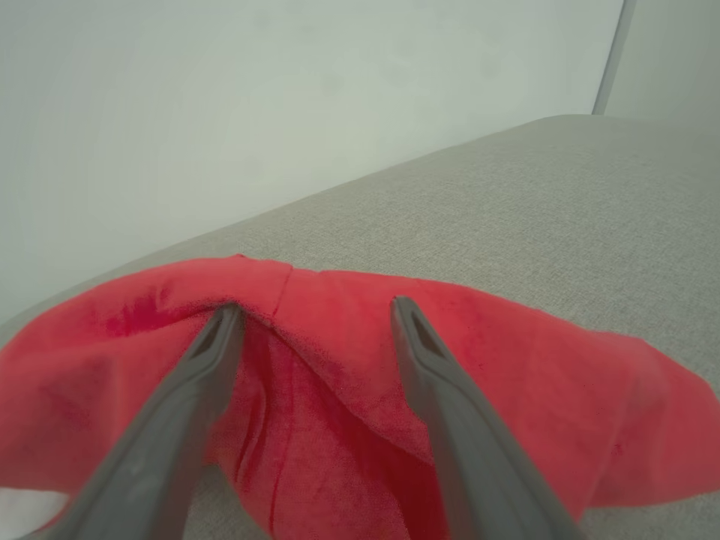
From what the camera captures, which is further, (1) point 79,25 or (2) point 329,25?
(2) point 329,25

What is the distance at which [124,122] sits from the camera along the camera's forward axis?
32.4 centimetres

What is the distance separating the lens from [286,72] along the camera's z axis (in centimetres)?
40.5

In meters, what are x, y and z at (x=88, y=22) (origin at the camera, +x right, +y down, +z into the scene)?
(-0.213, -0.195, 0.278)

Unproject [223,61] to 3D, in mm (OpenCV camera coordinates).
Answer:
(-132, -202, 359)

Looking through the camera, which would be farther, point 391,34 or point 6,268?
point 391,34

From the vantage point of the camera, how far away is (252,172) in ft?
1.407

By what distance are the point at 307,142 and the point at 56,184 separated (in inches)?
10.57

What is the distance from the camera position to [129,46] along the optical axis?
304 millimetres

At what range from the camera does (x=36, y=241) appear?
312 millimetres

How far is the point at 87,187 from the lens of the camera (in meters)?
0.324

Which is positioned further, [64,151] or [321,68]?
[321,68]

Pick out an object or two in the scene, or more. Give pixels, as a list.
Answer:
- red garment (526, 390)

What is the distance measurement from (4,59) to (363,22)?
0.346 m

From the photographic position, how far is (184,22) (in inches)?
12.75

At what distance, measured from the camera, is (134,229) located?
366 mm

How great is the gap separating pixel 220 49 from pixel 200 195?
0.467ft

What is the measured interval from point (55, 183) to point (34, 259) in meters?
0.076
